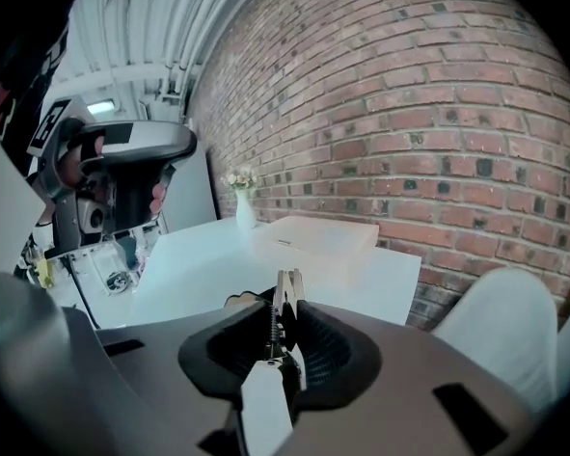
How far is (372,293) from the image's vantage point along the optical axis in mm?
242

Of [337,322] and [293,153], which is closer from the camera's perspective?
[337,322]

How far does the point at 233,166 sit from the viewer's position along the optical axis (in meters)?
1.023

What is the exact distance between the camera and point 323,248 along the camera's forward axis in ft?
0.987

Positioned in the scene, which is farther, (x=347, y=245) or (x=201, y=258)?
(x=201, y=258)

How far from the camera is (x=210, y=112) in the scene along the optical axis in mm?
1143

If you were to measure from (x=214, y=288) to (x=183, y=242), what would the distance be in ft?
1.703

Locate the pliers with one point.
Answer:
(285,287)

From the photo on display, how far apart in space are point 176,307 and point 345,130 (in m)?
0.648

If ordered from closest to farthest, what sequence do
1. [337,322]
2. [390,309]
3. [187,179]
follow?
1. [337,322]
2. [390,309]
3. [187,179]

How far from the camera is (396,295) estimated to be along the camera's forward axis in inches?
8.81

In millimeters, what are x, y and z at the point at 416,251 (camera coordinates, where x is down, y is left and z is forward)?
(65, -375, 336)

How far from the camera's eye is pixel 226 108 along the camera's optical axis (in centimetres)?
90.7

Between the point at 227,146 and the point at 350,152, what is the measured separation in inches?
39.49

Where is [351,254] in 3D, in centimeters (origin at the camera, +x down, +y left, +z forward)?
(4.9, -12.7, 26.4)

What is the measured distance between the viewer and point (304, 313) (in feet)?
0.307

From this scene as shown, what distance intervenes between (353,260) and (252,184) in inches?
23.27

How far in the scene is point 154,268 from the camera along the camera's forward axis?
15.77 inches
